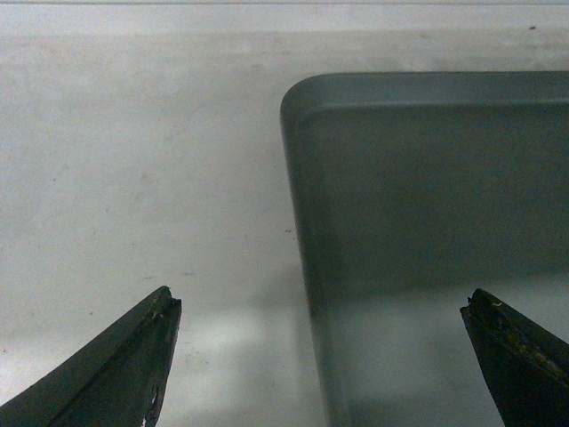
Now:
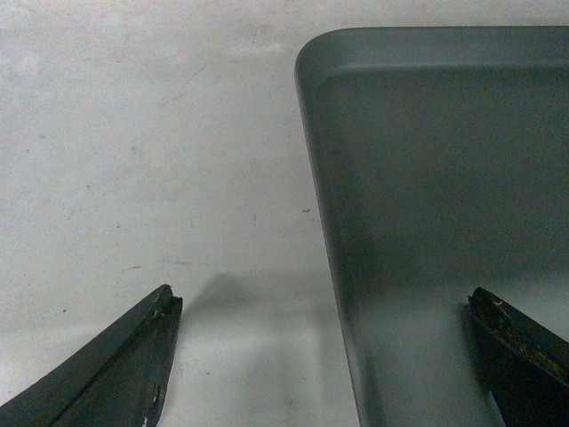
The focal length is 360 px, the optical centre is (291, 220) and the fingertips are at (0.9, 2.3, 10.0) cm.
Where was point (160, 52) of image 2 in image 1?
[165, 90]
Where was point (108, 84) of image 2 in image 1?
[121, 120]
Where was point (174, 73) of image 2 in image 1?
[178, 109]
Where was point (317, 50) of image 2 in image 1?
[299, 92]
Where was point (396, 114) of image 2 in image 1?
[368, 145]
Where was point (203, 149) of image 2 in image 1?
[202, 178]
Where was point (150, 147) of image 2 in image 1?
[158, 176]
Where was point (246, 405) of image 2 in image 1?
[238, 388]
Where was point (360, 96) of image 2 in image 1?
[337, 134]
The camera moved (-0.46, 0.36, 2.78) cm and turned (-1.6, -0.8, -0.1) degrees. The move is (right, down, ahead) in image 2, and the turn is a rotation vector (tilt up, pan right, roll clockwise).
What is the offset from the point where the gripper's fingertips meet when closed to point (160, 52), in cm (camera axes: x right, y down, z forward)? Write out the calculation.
In image 1: (165, 90)
Lens distortion: small
Without the rotation = (165, 90) rotated by (1.6, 0.8, 0.1) degrees = (170, 79)
Shift in y = 79 - 52 = 27 px
Pixels from centre = 79 - 220 = -141 px
Depth = (focal length · move down - pixels from centre · move ahead) / shift = (360 · 0.36 - (-141) · 2.78) / 27 = (129.6 - (-391.98)) / 27 = 521.58 / 27 = 19.3 cm
Right of the camera = (x - centre x) · depth / focal length = (160 - 291) · 19.3 / 360 = -7.0 cm
Down from the camera = (y - centre y) · depth / focal length = (52 - 220) · 19.3 / 360 = -9.0 cm
From the fingertips = (right, down, depth) - fingertips = (-7.0, -9.0, 19.3) - (0.9, 2.3, 10.0) = (-7.9, -11.3, 9.3) cm
Between the fingers? no
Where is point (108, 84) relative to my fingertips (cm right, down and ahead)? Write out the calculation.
In image 1: (121, 120)
Lens distortion: small
Without the rotation = (121, 120) rotated by (1.6, 0.8, 0.1) degrees = (126, 109)
Shift in y = 109 - 84 = 25 px
Pixels from centre = 109 - 220 = -111 px
Depth = (focal length · move down - pixels from centre · move ahead) / shift = (360 · 0.36 - (-111) · 2.78) / 25 = (129.6 - (-308.58)) / 25 = 438.18 / 25 = 17.5 cm
Right of the camera = (x - centre x) · depth / focal length = (108 - 291) · 17.5 / 360 = -8.9 cm
Down from the camera = (y - centre y) · depth / focal length = (84 - 220) · 17.5 / 360 = -6.6 cm
From the fingertips = (right, down, depth) - fingertips = (-8.9, -6.6, 17.5) - (0.9, 2.3, 10.0) = (-9.8, -8.9, 7.5) cm
Between the fingers? no
